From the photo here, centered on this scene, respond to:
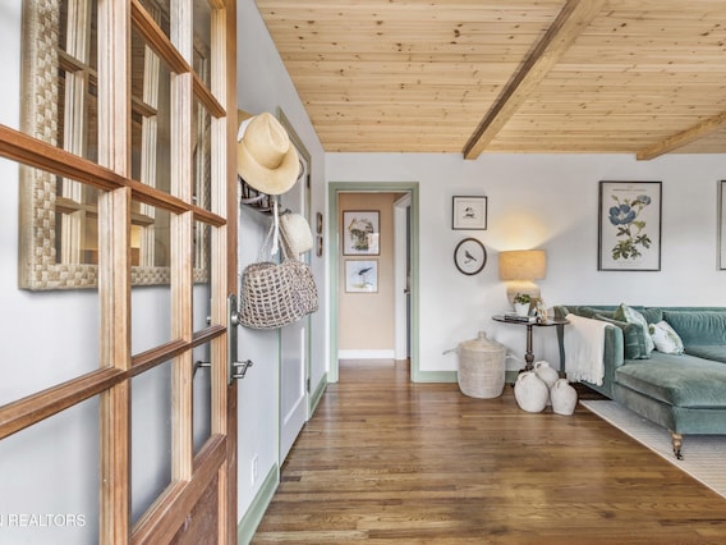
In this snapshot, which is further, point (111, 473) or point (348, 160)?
point (348, 160)

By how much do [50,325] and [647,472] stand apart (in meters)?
2.85

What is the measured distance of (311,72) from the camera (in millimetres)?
2445

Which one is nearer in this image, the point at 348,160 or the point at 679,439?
the point at 679,439

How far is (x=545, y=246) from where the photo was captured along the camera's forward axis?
387cm

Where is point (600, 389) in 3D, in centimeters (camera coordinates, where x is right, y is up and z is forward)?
(210, -103, 311)

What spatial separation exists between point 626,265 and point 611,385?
1597 millimetres

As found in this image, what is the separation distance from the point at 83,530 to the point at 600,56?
10.0 feet

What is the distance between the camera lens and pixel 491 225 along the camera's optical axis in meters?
3.90

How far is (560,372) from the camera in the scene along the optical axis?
364 cm

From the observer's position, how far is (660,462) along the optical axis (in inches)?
85.7

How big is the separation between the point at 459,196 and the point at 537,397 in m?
2.14

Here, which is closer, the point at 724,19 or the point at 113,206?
the point at 113,206

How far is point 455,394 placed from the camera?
3.49 m

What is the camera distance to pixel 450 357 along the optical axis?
3.91 m

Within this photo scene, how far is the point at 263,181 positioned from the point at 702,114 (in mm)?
3721

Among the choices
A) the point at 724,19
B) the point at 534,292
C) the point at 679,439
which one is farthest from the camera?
the point at 534,292

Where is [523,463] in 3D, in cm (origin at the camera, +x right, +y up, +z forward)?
(100, -118, 220)

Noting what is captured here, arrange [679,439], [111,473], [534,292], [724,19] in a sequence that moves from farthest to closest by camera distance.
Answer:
[534,292] → [679,439] → [724,19] → [111,473]

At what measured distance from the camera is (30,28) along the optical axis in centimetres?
59

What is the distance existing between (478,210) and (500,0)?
7.66ft

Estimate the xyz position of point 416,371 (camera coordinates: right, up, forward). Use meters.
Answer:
(0.58, -1.07, 3.90)

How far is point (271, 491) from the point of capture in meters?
1.96
